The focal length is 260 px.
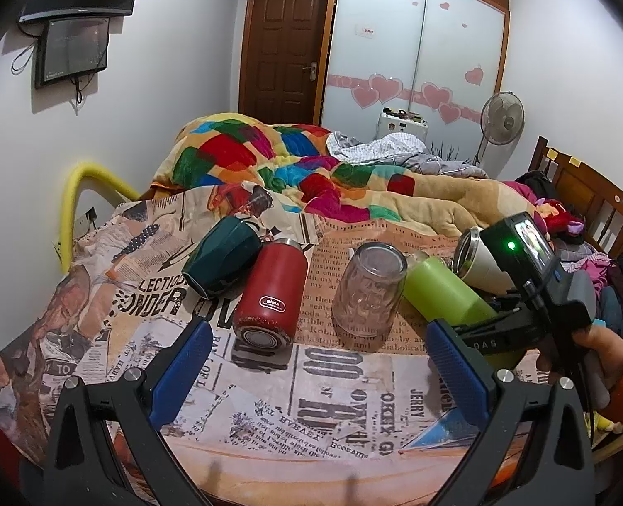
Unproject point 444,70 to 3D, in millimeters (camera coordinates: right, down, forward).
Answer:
(1095, -1509, 1489)

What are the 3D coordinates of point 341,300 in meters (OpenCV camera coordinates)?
(0.032, 0.050, 0.264)

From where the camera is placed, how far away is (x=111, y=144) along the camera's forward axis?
965 mm

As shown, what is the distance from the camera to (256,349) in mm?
239

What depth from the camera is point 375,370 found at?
0.235 metres

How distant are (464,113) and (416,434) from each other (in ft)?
7.803

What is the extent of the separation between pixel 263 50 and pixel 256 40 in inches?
6.15

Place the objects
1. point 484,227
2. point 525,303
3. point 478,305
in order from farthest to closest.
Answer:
point 484,227, point 478,305, point 525,303

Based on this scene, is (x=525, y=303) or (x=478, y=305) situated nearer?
(x=525, y=303)

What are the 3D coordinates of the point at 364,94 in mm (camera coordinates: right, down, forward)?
(425, -1297, 1763)

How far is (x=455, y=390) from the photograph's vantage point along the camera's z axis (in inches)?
3.05

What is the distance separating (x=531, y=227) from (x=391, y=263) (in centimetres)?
14.5

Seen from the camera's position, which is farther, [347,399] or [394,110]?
[394,110]

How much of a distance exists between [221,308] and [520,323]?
11.73 inches

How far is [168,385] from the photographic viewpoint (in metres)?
0.070

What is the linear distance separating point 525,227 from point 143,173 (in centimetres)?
179.6

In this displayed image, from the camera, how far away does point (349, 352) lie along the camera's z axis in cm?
25.0

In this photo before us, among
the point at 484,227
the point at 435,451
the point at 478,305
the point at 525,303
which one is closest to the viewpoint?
the point at 525,303

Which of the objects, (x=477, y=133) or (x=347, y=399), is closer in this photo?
(x=347, y=399)

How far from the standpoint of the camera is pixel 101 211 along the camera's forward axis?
1.008 m

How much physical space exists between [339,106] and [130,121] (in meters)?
1.589

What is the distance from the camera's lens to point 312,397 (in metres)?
0.211

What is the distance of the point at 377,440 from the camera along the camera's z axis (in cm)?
17.8
